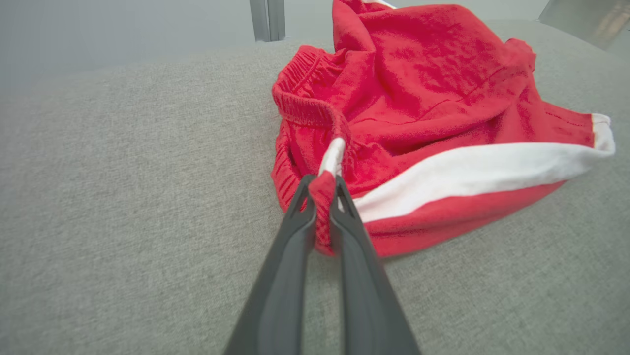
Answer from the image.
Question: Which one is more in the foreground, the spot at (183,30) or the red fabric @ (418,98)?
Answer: The nearer one is the red fabric @ (418,98).

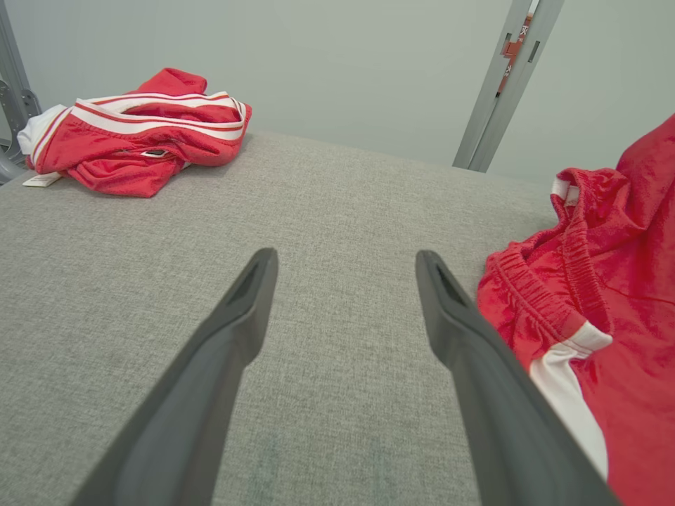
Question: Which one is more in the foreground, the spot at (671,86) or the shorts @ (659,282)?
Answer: The nearer one is the shorts @ (659,282).

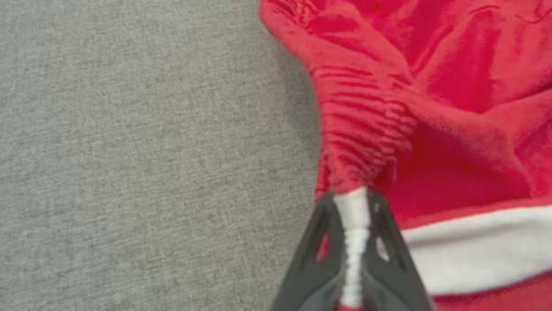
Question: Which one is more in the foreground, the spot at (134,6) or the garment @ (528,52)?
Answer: The nearer one is the garment @ (528,52).

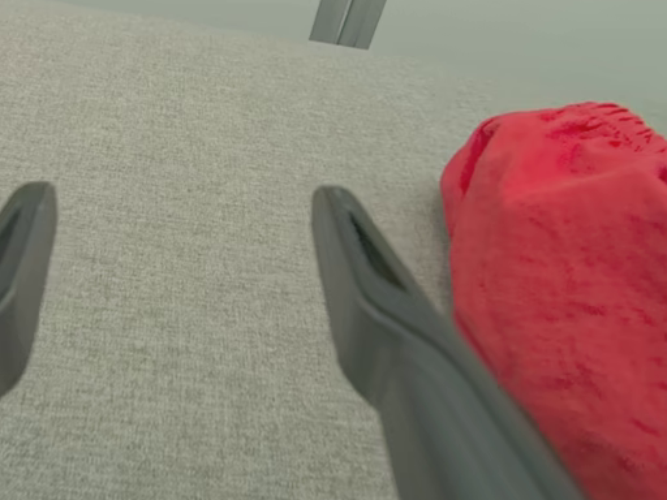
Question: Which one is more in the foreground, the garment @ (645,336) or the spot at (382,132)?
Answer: The nearer one is the garment @ (645,336).

